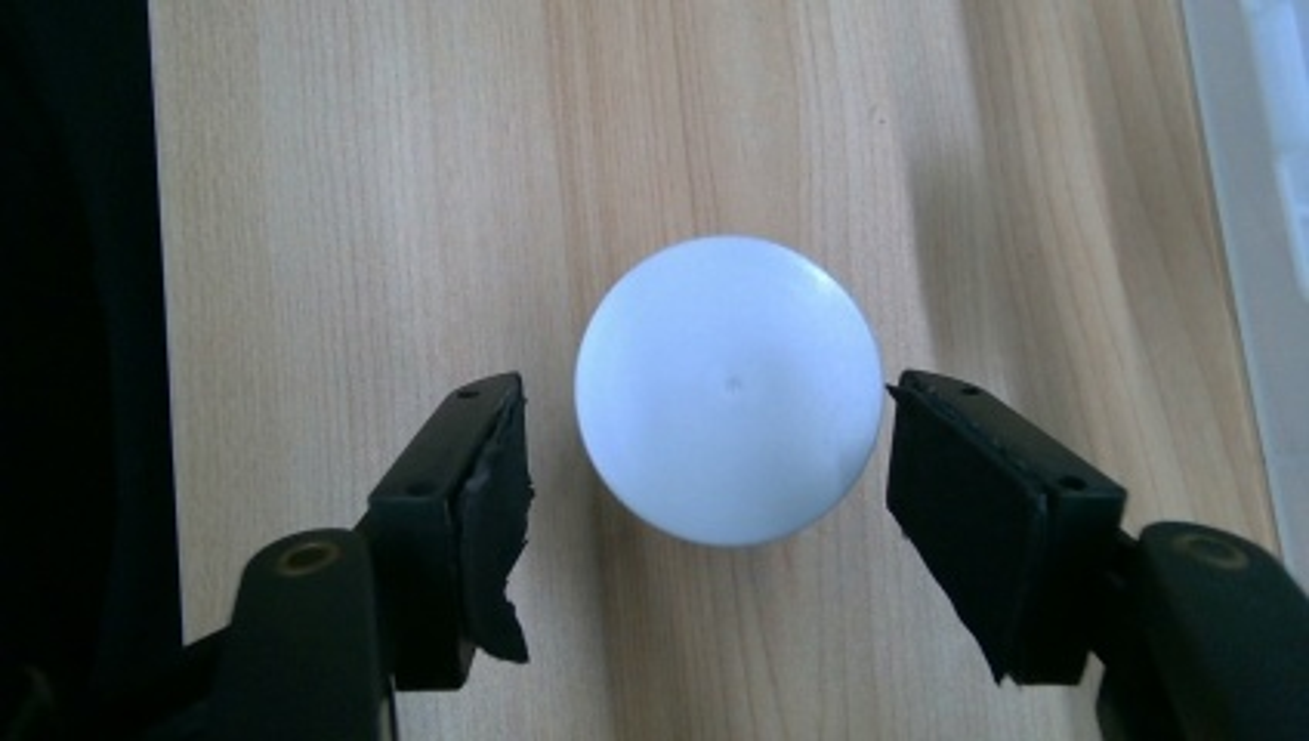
For my lab report, what is the width of the white ball at pixel <730, 362>? I need it in mm. No need to be exact.
=> 40 millimeters
Guess how far the white ball at pixel <730, 362> is from the lens. I need it in mm. No need to be exact.
=> 88 millimeters
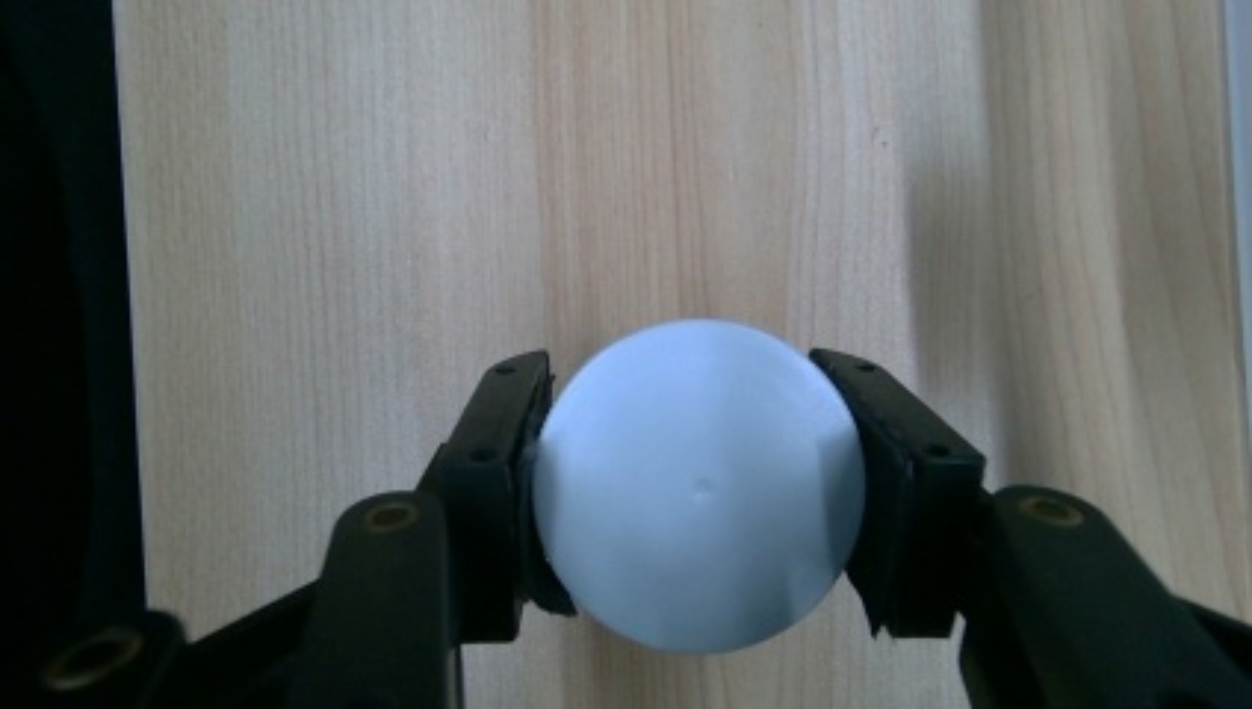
Guess how far the white ball at pixel <701, 465> is from the lens. I need it in mm. No need to be exact.
=> 77 millimeters
